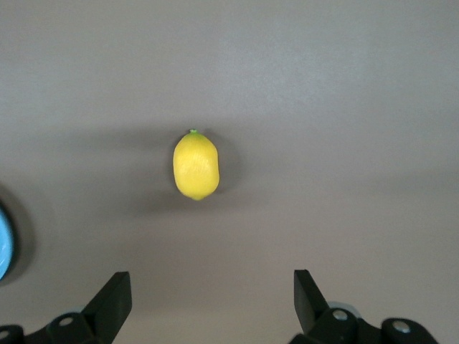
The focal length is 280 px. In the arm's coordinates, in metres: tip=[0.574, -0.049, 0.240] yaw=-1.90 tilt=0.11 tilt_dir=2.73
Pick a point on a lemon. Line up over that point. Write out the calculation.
Lemon: at (196, 165)
Going straight down, the gripper lands at: (223, 176)
Gap right in the picture ≈ -0.033 m
Gap up in the picture ≈ 0.026 m
Picture right, in the arm's axes = (cos(yaw), sin(yaw)) = (cos(-1.90), sin(-1.90)) = (-0.323, -0.946)
Picture up, in the arm's axes = (-sin(yaw), cos(yaw)) = (0.946, -0.323)
Move = gap right × picture right + gap up × picture up = -0.033 × (-0.323, -0.946) + 0.026 × (0.946, -0.323) = (0.035, 0.023) m
New position = tip + move = (0.574, -0.049) + (0.035, 0.023) = (0.609, -0.026) m
Length of the move = √(0.035² + 0.023²) = 0.042 m
Already lined up (within 0.02 m)? 0.042 ≥ 0.02, so no
